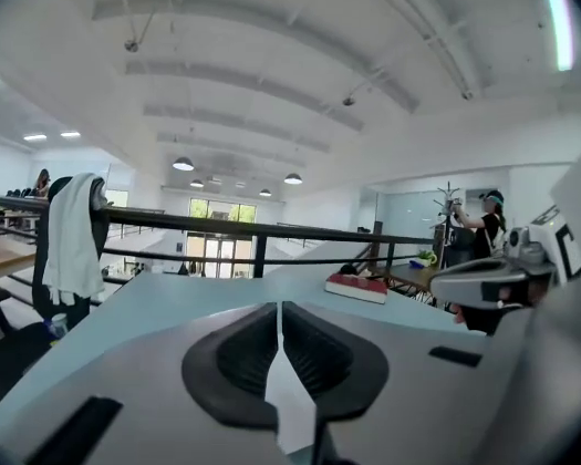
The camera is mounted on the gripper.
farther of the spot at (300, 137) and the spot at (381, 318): the spot at (300, 137)
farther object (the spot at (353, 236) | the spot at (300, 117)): the spot at (300, 117)
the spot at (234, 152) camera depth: 16.0 feet
